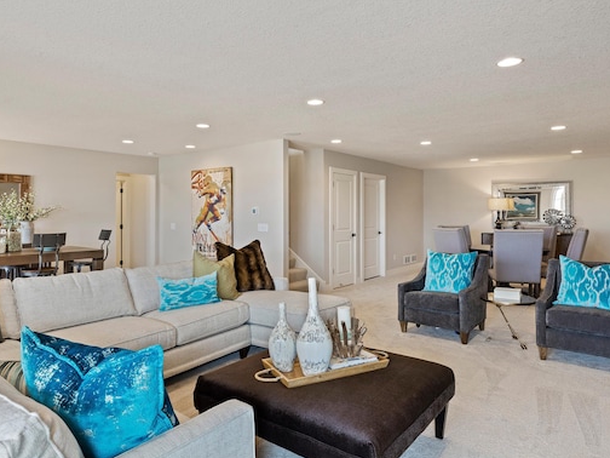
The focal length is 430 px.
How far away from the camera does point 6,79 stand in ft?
10.4

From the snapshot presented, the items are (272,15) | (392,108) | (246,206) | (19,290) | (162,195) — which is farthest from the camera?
(162,195)

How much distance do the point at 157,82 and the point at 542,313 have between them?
369 centimetres

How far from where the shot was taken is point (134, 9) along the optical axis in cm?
212

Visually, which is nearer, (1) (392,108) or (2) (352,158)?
(1) (392,108)

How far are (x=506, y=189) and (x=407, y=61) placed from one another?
7104mm

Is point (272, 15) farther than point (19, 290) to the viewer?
No

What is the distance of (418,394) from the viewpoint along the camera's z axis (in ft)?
6.84

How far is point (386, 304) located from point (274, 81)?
3640 mm

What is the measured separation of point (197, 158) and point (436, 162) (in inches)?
188

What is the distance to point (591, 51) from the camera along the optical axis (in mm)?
2852

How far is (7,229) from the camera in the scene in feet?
15.1

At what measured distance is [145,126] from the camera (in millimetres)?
4975

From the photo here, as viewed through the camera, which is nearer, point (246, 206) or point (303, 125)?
point (303, 125)

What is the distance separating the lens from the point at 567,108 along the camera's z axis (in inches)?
172

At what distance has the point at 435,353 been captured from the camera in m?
3.90

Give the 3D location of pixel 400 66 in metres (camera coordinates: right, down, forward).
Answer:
(0.67, -1.15, 3.06)

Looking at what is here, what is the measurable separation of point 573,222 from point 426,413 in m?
7.88

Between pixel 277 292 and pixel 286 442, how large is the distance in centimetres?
209

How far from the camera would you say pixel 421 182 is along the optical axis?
10.1m

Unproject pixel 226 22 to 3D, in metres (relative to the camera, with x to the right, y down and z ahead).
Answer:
(-0.43, -1.14, 2.31)

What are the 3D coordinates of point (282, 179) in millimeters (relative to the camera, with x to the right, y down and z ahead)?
(-319, -682, 5918)

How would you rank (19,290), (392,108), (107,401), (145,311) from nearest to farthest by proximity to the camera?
(107,401)
(19,290)
(145,311)
(392,108)
